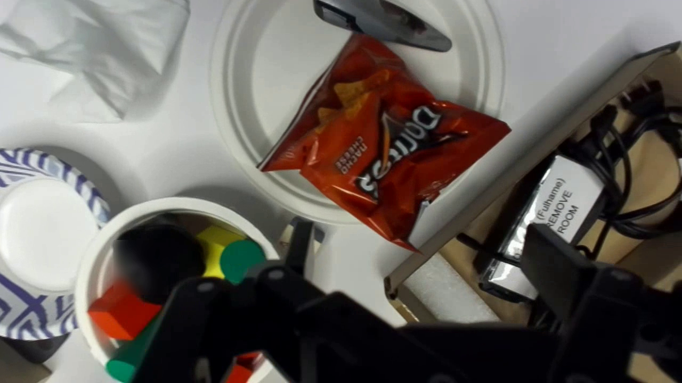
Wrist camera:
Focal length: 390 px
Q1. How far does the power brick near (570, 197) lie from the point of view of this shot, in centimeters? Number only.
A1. 27.8

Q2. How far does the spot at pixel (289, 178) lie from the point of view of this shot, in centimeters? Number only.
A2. 31.0

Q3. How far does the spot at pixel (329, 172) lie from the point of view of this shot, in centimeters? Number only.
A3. 26.2

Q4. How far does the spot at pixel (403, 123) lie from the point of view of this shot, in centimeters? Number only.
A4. 26.9

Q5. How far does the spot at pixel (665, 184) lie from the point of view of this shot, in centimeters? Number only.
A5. 31.5

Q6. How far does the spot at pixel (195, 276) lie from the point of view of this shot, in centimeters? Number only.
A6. 26.8

